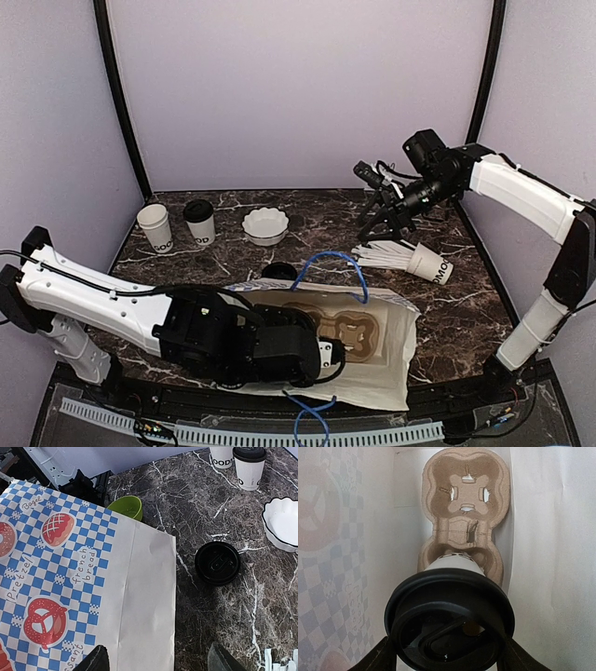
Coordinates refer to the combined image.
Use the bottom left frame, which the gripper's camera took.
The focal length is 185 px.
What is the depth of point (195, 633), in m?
0.318
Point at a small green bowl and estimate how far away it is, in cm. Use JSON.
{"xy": [125, 507], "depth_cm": 50.9}
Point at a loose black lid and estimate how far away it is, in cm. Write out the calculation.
Location: (217, 562)
Opposite edges: (195, 556), (239, 570)
Size in the image = √((239 - 195)² + (570 - 556)²) = 46 px
Physical size ≈ 8.8 cm
Depth = focal length · physical size / size in the image = 185 · 8.8 / 46 = 35.4 cm
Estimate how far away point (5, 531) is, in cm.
15.3
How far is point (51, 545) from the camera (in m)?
0.182
